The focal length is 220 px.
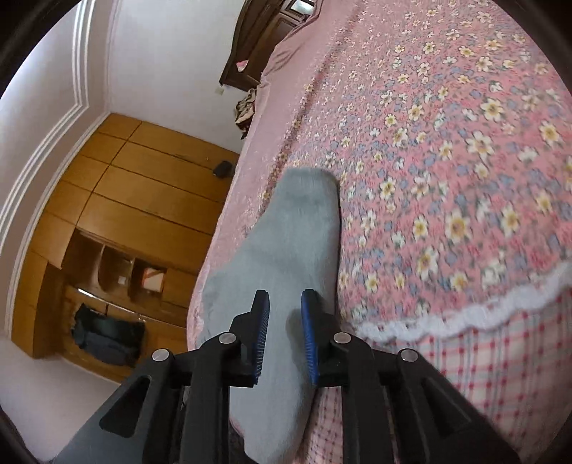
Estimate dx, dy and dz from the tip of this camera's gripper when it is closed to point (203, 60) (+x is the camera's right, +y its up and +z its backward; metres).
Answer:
(-0.815, 1.784, -1.376)

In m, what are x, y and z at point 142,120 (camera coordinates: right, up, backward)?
(-1.844, 1.513, -2.044)

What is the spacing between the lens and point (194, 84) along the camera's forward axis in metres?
1.747

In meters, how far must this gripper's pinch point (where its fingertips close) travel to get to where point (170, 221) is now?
2.128

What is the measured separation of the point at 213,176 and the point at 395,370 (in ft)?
8.411

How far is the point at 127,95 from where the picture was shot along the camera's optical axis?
1.675m

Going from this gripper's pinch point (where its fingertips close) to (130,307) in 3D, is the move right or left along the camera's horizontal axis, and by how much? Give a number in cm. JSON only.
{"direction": "left", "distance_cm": 163.1}

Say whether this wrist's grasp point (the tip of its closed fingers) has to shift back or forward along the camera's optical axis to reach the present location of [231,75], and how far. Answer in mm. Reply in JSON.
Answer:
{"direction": "forward", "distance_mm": 1529}

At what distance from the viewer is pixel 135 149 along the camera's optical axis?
189.7 centimetres

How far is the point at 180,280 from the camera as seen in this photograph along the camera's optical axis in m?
1.875

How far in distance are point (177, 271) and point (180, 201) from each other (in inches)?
27.73

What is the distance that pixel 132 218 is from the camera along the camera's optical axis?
1.715m

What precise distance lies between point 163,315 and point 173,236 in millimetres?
836

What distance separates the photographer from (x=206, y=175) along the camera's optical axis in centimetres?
230.0

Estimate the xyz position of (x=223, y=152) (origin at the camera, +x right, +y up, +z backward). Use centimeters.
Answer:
(-79.3, 108.5, -253.6)

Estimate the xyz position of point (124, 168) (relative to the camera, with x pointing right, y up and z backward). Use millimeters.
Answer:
(-1728, 751, -1776)

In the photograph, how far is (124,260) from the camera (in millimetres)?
1876

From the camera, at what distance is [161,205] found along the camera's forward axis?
190.8 cm

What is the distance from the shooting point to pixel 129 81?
1.531 meters

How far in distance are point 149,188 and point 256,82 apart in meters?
1.484

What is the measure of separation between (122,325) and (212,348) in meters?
2.468

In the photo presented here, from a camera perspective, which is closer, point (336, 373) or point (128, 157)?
point (336, 373)

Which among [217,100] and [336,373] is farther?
[217,100]

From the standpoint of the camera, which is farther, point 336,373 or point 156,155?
point 156,155

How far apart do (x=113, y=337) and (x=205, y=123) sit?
8.560ft
